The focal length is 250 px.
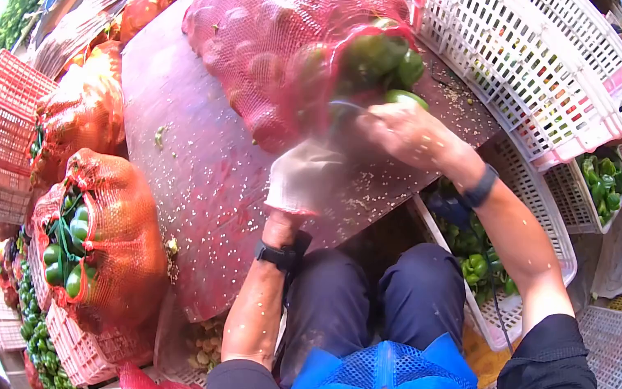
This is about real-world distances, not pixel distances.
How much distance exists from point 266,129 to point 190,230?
1.043 feet

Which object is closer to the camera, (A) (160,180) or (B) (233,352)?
(B) (233,352)

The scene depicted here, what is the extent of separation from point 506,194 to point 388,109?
191 mm

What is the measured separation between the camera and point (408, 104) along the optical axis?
0.288 meters

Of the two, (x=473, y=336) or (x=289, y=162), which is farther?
(x=473, y=336)

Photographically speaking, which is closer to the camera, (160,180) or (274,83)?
(274,83)

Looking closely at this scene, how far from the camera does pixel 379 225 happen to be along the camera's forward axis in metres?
0.732

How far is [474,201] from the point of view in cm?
27.0

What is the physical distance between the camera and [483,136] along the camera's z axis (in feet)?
1.413

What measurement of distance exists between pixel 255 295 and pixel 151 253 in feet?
0.769

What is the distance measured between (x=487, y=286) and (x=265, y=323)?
0.692m

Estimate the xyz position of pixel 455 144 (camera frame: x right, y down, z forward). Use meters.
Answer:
(0.179, -0.062, 0.271)

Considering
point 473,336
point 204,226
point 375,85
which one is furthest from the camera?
point 473,336

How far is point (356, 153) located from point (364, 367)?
0.372m

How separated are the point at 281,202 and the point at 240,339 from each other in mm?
211

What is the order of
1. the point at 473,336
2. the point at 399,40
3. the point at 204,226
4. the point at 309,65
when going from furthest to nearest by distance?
the point at 473,336 > the point at 204,226 > the point at 399,40 > the point at 309,65

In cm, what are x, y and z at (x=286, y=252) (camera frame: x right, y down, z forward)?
(-3.5, 8.1, 34.8)

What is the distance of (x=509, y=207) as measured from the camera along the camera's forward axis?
0.247 meters

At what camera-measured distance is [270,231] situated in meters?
0.351

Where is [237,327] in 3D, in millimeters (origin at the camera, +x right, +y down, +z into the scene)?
(-110, 194, 320)

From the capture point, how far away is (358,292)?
0.390 meters

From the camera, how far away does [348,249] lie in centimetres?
80.4

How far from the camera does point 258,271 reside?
341mm
